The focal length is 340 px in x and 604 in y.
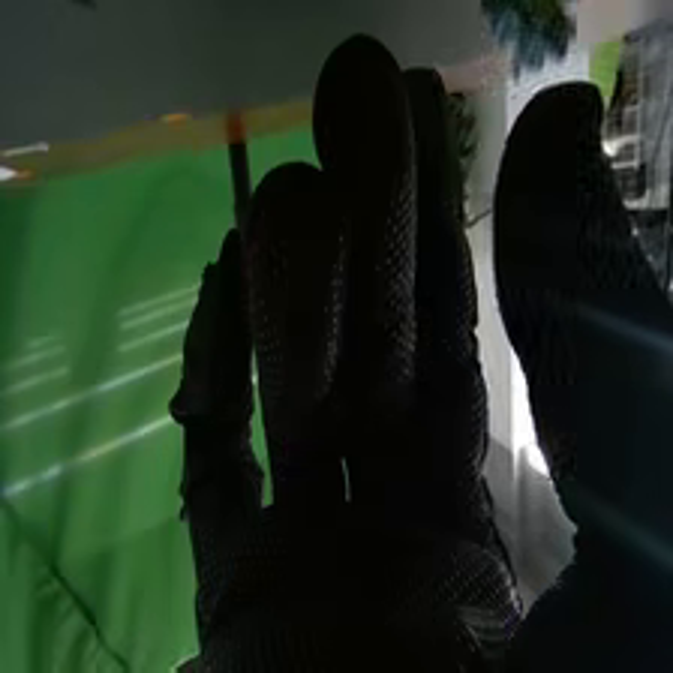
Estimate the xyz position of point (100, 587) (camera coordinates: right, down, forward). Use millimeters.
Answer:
(-834, 497, 1173)

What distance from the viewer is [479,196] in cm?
275.9

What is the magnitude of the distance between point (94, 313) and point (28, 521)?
413 mm

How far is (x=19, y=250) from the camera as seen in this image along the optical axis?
1007mm

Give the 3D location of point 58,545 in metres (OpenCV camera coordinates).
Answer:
(-0.924, 0.391, 1.105)

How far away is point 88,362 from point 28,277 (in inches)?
8.17

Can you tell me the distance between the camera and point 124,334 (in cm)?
114.9

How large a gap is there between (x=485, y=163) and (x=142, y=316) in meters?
2.479

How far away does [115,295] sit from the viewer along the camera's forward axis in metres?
1.130

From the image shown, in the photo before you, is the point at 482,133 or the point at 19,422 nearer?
the point at 19,422

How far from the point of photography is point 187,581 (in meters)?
1.307

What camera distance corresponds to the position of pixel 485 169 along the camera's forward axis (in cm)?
268.0

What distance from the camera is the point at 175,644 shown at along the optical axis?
130.7 centimetres

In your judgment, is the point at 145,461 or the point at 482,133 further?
the point at 482,133

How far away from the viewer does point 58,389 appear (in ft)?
3.525

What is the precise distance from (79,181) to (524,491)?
299.4 centimetres

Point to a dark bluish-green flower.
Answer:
(527, 28)
